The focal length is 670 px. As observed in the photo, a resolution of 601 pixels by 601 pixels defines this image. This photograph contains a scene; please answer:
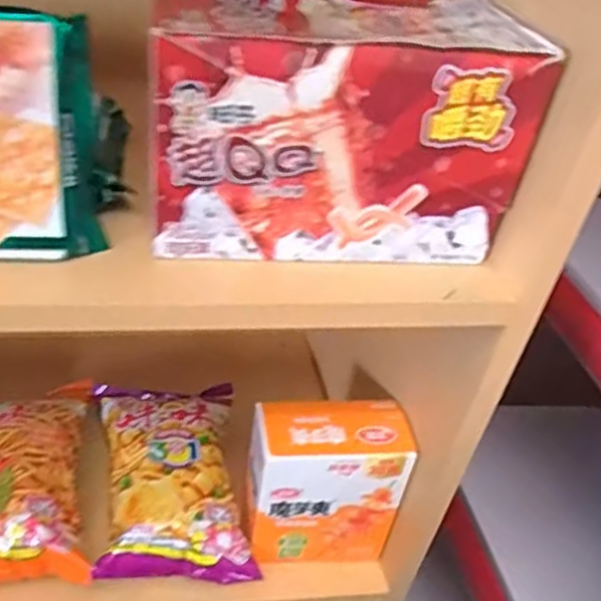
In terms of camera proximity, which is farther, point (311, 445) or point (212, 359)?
point (212, 359)

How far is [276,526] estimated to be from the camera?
21.66 inches

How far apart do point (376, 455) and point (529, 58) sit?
0.29 meters

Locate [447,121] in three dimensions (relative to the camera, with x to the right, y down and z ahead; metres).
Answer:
(0.075, -0.092, 0.380)

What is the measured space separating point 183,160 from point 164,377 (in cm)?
53.3

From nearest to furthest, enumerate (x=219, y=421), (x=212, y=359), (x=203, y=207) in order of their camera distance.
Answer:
(x=203, y=207)
(x=219, y=421)
(x=212, y=359)

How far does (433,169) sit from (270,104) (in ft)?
0.33

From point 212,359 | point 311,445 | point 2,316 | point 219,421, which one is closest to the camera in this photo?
point 2,316

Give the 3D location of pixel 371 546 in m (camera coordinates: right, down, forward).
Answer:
(0.065, 0.224, 0.596)

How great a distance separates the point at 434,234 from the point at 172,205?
0.16m

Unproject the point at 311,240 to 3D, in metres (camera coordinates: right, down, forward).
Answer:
(0.005, -0.034, 0.409)

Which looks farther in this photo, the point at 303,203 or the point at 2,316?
the point at 303,203

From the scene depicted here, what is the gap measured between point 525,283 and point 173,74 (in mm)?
226

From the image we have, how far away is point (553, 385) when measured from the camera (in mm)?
1070

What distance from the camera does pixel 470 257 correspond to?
43.5cm

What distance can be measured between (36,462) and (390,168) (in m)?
0.39

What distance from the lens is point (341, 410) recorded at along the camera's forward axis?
565mm

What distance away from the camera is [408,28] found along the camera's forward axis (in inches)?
15.70

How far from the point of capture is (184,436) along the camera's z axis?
0.60m

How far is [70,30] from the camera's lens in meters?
0.35

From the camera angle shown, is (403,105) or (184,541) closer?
(403,105)

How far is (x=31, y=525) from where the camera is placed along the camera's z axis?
1.671 feet

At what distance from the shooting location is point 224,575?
0.56 m
